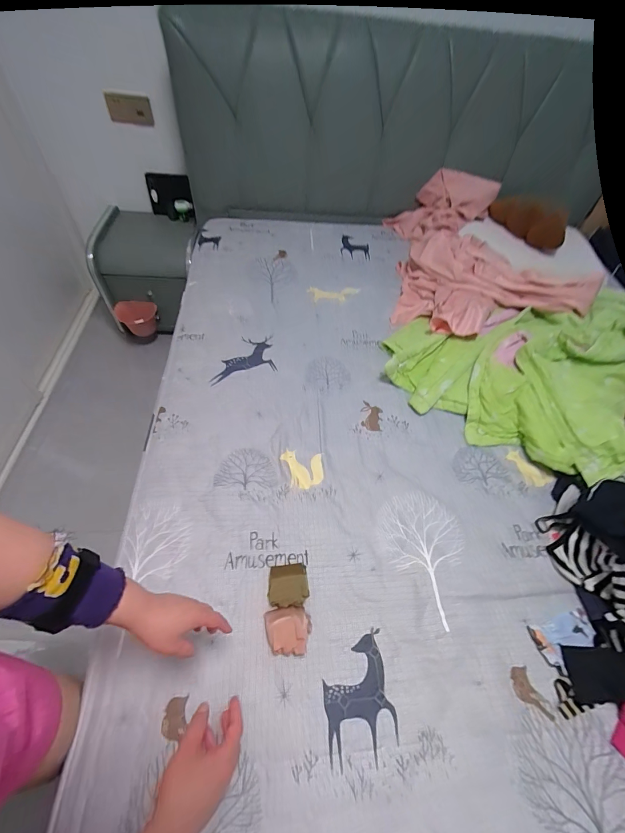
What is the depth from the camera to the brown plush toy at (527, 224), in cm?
126.1
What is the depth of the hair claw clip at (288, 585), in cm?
68.0
